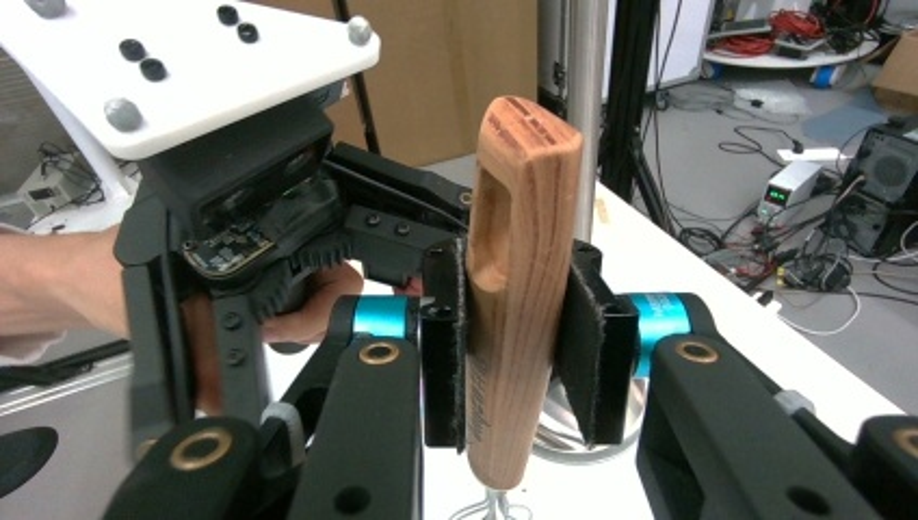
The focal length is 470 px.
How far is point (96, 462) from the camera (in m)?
1.12
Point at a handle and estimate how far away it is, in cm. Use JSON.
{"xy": [518, 217], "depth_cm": 7.6}
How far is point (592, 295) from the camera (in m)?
0.08
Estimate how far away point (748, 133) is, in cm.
201.5
